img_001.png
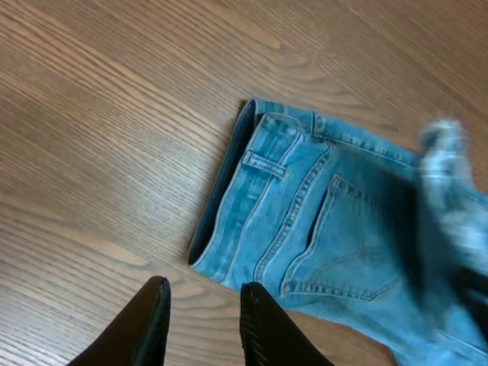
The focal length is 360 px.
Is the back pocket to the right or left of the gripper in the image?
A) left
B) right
B) right

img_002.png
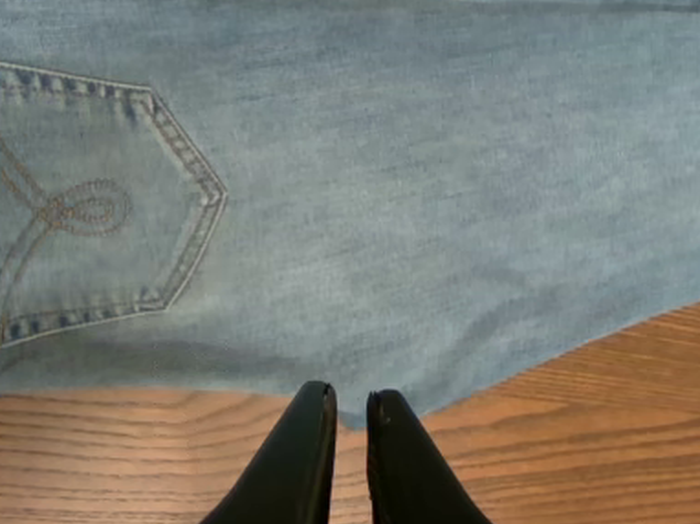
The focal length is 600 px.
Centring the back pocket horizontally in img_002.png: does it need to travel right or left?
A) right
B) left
A) right

